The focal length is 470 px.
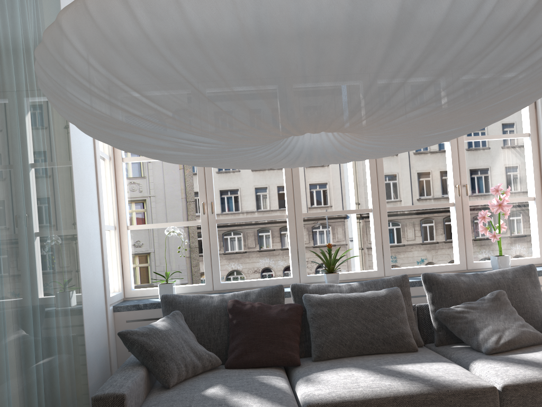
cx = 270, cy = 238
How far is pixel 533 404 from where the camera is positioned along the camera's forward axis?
7.43 ft

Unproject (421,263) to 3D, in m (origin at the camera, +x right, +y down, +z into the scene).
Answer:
(16.35, 2.65, 51.00)

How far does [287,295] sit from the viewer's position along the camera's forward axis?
3.40 m

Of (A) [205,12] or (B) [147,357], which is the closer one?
(A) [205,12]

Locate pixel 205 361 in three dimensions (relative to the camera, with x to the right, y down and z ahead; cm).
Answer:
(-39, 71, 274)

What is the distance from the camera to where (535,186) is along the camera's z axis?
3.87 meters

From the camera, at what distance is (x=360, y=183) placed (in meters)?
53.8

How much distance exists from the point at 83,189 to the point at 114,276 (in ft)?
52.1

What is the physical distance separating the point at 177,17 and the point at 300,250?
3025mm

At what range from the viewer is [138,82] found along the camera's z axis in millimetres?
911

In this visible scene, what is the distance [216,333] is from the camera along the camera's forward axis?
295 centimetres

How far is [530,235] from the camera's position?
46.6 m

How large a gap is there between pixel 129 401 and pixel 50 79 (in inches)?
62.0

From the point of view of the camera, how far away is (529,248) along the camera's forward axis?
46.6 meters

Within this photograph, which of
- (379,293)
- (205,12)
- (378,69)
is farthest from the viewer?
(379,293)

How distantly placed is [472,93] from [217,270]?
285 cm

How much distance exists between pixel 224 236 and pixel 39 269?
58.3 metres

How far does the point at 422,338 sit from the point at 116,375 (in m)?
2.01

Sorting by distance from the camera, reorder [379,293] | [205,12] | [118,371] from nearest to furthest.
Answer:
[205,12]
[118,371]
[379,293]

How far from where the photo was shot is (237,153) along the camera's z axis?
1.37 m

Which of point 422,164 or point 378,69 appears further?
point 422,164

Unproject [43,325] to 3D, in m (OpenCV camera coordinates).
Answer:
(-1.04, 0.40, 2.14)

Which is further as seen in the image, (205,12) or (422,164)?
(422,164)
